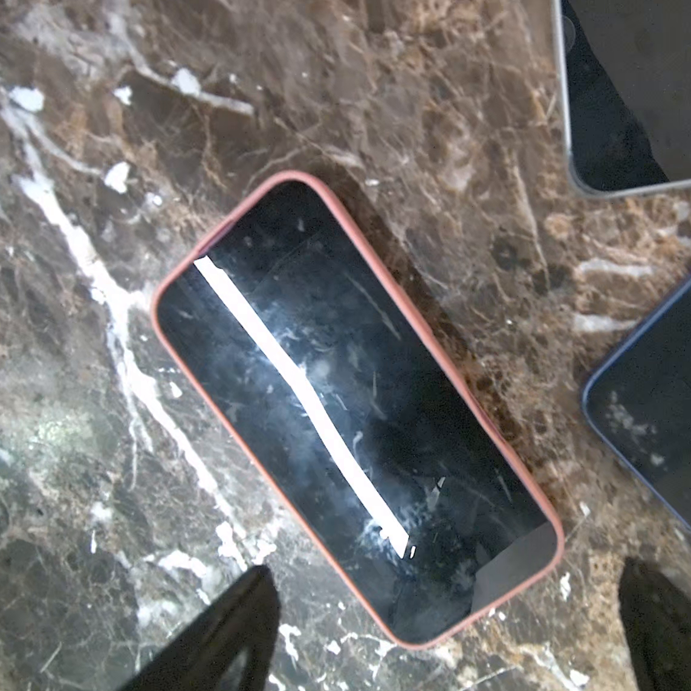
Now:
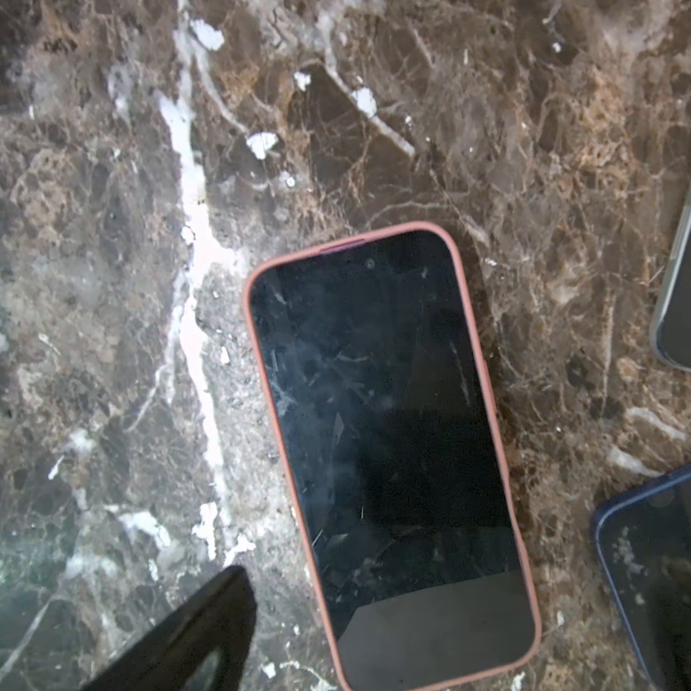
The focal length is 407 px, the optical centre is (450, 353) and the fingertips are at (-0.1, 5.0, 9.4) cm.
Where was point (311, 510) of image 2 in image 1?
[298, 497]
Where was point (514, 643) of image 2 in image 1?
[540, 549]
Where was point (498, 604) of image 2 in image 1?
[507, 518]
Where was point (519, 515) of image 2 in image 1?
[502, 425]
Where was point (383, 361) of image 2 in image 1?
[300, 330]
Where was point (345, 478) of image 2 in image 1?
[315, 455]
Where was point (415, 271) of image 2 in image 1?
[291, 228]
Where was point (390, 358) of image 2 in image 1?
[306, 324]
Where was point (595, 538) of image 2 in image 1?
[585, 416]
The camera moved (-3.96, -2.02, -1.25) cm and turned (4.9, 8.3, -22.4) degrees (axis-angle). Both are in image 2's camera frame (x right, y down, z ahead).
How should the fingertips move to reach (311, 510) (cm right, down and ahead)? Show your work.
Same point in image 1: (298, 497)
Lens distortion: small
Corrected for the turn = (298, 497) rotated by (-4.9, -8.3, 22.4) degrees = (165, 460)
Shift in x = 165 − 311 = -146 px
Pixels from centre = 165 − 450 = -285 px
Depth = (focal length × move right − pixels from centre × move ahead) ÷ shift = (407 × (-3.96) − (-285) × (-1.25)) ÷ (-146) = (-1611.72 − 356.25) ÷ (-146) = -1967.97 ÷ (-146) = 13.5 cm
Right of the camera ≈ -4.6 cm
Down from the camera ≈ 4.9 cm
From the fingertips = (right, down, depth) − fingertips = (-4.6, 4.9, 13.5) − (-0.1, 5.0, 9.4) = (-4.5, -0.1, 4.1) cm
Between the fingers? no
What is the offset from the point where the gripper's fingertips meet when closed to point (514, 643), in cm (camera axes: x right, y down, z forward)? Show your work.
Same point in image 1: (540, 549)
Lens distortion: small
Corrected for the turn = (540, 549) rotated by (-4.9, -8.3, 22.4) degrees = (393, 601)
Shift in x = 393 − 514 = -121 px
Pixels from centre = 393 − 450 = -57 px
Depth = (focal length × move right − pixels from centre × move ahead) ÷ shift = (407 × (-3.96) − (-57) × (-1.25)) ÷ (-121) = (-1611.72 − 71.25) ÷ (-121) = -1682.97 ÷ (-121) = 13.9 cm
Right of the camera ≈ 2.2 cm
Down from the camera ≈ 9.3 cm
From the fingertips = (right, down, depth) − fingertips = (2.2, 9.3, 13.9) − (-0.1, 5.0, 9.4) = (2.3, 4.3, 4.5) cm
Between the fingers? no
